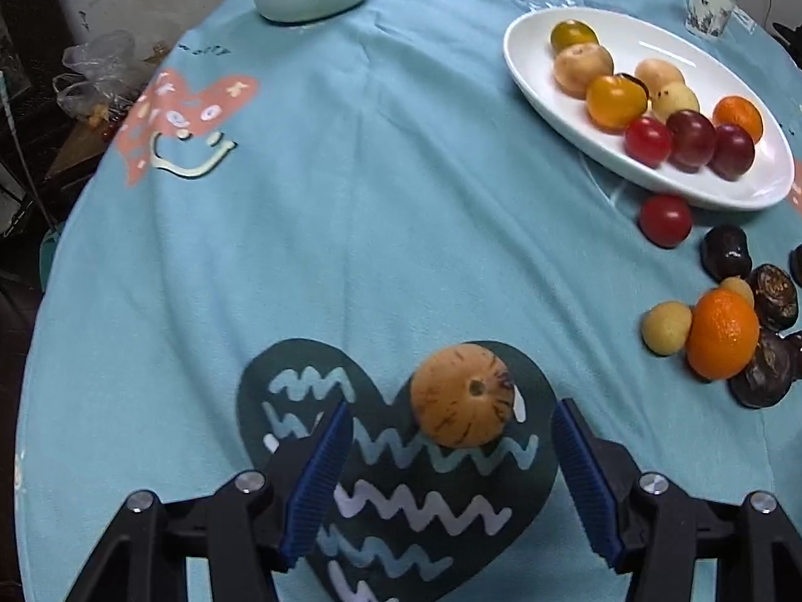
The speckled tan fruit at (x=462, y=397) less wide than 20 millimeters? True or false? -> False.
